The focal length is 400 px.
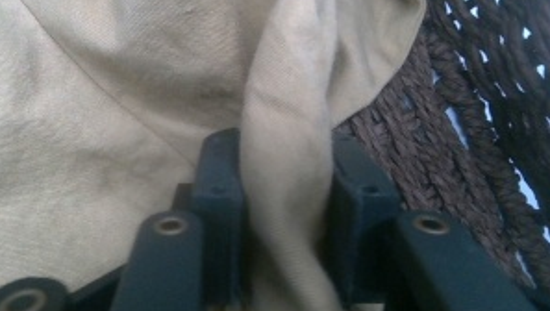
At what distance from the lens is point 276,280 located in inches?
3.20

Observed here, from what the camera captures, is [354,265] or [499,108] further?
[499,108]

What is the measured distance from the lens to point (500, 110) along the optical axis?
5.28 inches

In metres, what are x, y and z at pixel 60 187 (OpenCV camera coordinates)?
(-0.054, 0.008, 0.096)

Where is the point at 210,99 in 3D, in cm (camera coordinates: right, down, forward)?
(-1.7, -1.5, 10.6)

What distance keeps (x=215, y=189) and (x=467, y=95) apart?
105mm

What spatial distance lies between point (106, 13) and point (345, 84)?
7.5 cm

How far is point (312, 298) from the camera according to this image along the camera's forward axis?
78 millimetres

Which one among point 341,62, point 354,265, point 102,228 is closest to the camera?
point 354,265

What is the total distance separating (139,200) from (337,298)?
0.188 ft

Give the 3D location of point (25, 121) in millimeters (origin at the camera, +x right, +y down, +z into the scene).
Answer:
(-61, -8, 92)

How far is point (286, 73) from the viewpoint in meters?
0.085

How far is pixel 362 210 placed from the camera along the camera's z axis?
7.4cm

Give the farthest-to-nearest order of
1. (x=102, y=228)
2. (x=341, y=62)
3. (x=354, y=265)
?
(x=341, y=62) > (x=102, y=228) > (x=354, y=265)

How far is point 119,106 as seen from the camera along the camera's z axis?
0.104 m

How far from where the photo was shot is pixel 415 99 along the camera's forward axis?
144 millimetres

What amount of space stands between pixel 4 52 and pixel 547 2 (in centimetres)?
13.6

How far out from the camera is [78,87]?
0.100 metres

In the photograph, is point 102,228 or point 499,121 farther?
point 499,121

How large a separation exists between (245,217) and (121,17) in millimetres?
58

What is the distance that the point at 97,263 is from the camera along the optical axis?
0.318ft
